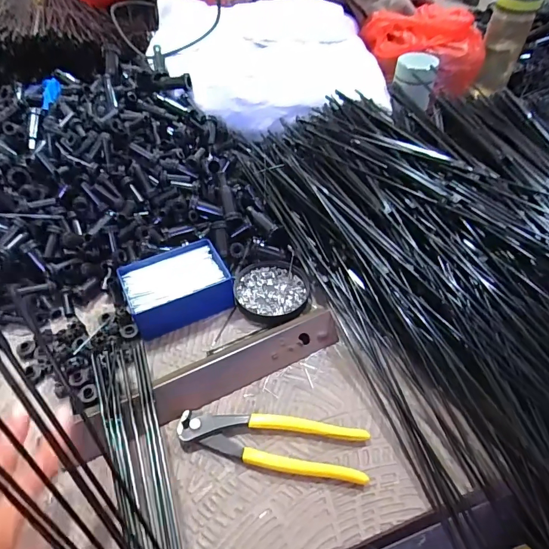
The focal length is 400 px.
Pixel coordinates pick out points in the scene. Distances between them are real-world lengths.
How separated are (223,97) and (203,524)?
58.1 cm

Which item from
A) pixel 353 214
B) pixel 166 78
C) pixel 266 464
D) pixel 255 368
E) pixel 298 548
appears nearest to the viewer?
pixel 298 548

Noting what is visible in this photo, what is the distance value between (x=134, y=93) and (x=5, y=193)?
24.6 centimetres

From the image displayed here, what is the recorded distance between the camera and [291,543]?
293 mm

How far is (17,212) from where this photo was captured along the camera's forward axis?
0.481m

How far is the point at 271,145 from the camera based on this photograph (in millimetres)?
583

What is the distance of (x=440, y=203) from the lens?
42.2cm

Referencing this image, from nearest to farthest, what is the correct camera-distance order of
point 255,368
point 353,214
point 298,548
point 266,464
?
point 298,548 < point 266,464 < point 255,368 < point 353,214

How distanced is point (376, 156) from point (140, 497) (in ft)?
1.408

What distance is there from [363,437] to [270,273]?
0.722 ft

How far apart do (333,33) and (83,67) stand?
1.447 feet

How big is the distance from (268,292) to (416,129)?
0.298m

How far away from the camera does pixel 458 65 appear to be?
72.2 cm

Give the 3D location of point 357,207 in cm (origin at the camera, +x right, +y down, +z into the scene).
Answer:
(9.8, -7.7, 47.6)

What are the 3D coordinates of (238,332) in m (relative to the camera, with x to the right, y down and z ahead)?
(-0.039, 0.066, 0.435)

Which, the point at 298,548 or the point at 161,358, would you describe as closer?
the point at 298,548

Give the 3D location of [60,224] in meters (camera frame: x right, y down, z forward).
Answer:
(-0.257, -0.059, 0.486)

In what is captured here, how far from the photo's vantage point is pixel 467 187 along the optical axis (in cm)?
44.1

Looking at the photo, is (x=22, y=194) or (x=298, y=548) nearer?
(x=298, y=548)

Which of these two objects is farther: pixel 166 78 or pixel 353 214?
pixel 166 78

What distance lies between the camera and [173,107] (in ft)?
2.001

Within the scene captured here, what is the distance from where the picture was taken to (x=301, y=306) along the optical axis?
447 mm

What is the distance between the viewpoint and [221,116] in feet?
2.085
